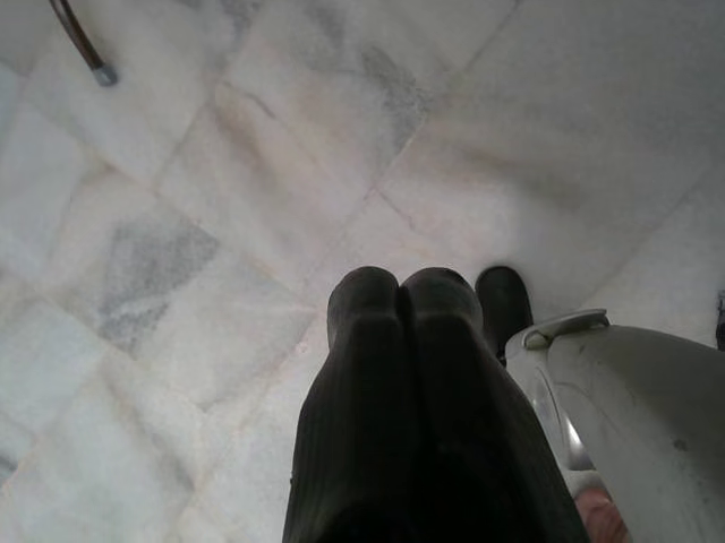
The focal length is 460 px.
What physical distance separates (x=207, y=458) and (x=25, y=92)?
62.5 centimetres

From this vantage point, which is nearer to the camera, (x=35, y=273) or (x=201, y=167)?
(x=201, y=167)

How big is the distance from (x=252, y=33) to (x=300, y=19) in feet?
0.23

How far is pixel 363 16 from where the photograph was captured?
61.3 centimetres

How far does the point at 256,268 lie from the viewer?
67.0 centimetres

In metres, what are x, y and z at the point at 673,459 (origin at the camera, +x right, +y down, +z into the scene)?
(0.096, 0.060, 0.146)

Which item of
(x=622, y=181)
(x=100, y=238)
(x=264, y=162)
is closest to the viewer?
(x=622, y=181)

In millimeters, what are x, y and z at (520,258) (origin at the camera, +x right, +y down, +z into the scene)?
(200, -16, 610)

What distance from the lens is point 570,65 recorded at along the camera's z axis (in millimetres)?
579

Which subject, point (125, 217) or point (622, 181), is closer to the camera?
point (622, 181)

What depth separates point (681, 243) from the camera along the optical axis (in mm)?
581

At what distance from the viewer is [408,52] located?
60.8 centimetres

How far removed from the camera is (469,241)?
61.8cm

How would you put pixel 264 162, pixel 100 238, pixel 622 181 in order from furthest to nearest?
pixel 100 238 > pixel 264 162 > pixel 622 181

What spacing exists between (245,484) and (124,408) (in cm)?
22.8

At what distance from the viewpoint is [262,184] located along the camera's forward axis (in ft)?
2.15

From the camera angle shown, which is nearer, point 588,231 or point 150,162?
point 588,231

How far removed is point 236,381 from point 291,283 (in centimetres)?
17.5

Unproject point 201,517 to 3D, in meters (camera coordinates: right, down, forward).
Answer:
(-0.263, 0.390, 0.731)

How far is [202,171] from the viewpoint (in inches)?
26.34

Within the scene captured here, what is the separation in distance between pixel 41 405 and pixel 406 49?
79.7 centimetres

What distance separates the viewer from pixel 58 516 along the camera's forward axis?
0.78 meters

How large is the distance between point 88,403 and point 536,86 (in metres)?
0.82
